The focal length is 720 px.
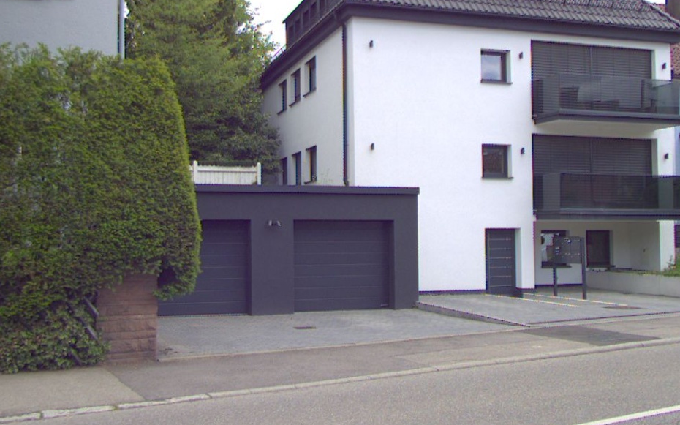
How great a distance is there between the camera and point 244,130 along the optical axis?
22.4 metres

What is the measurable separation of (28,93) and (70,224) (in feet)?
4.75

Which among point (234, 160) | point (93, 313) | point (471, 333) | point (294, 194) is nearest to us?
point (93, 313)

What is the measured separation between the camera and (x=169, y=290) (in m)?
8.90

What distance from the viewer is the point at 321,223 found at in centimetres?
1652

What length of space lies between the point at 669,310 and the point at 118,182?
1128 cm

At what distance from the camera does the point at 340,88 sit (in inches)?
772

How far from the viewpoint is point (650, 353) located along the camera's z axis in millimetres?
9788

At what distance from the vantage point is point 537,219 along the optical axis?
74.4 ft

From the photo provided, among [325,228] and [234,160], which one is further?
[234,160]

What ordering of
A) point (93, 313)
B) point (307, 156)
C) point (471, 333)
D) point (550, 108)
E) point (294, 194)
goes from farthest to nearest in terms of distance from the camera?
point (307, 156), point (550, 108), point (294, 194), point (471, 333), point (93, 313)

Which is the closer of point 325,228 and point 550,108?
point 325,228

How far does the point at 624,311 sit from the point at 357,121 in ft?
27.0

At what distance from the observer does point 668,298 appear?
667 inches

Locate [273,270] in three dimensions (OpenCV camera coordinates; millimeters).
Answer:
(-1469, 1220, 15722)

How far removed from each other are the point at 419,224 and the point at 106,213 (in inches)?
500

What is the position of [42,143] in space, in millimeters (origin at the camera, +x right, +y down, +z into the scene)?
(-3255, -718, 7603)

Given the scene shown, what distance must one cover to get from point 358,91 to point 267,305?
6.55 metres

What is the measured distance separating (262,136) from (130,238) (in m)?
14.7

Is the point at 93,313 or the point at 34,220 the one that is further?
the point at 93,313

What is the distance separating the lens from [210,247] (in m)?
15.6

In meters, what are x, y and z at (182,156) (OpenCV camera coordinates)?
(-2.04, -0.70, 9.13)

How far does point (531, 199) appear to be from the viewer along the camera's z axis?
2118 cm
